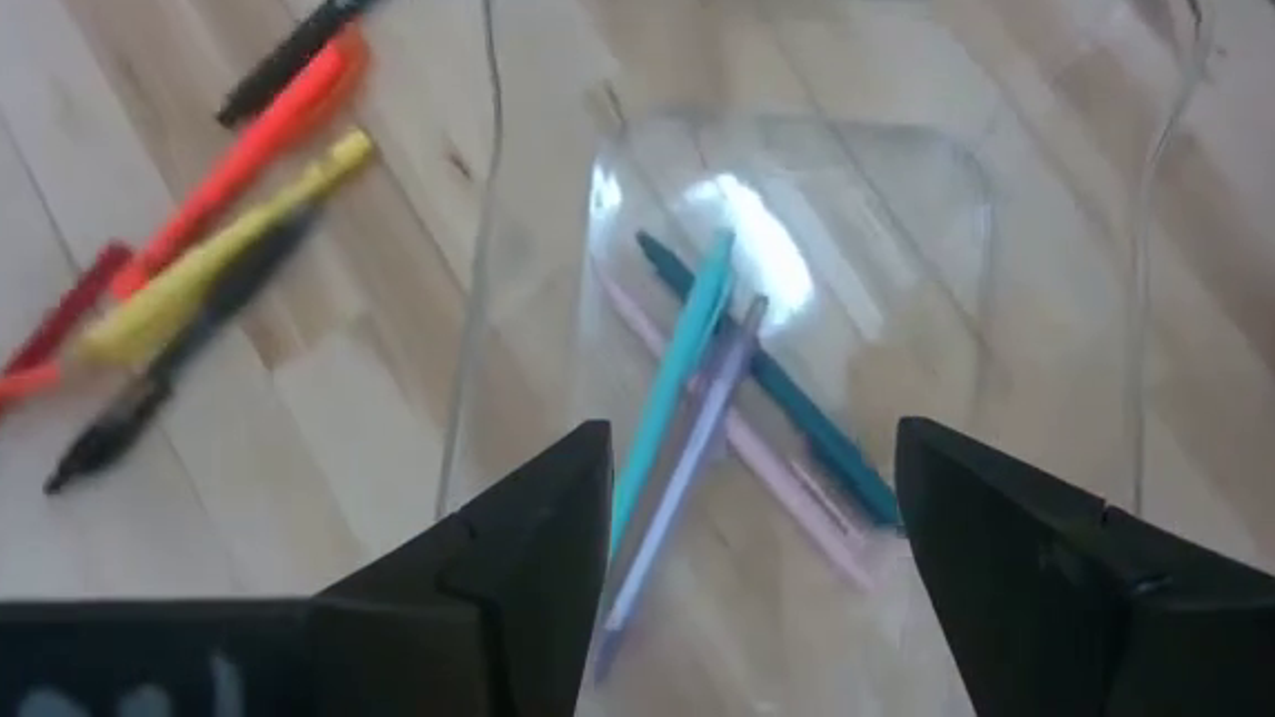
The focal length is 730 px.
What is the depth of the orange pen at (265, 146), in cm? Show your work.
Physical size ≈ 13.4 cm
Edges: (121, 300), (364, 42)
Apparent size = √((364 - 121)² + (300 - 42)²) = 354 px
Distance from the camera = focal length · physical size / apparent size = 730 · 13.4 / 354 = 27.6 cm
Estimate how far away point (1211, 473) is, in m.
0.25
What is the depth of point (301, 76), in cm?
27.7
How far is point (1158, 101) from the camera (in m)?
0.27
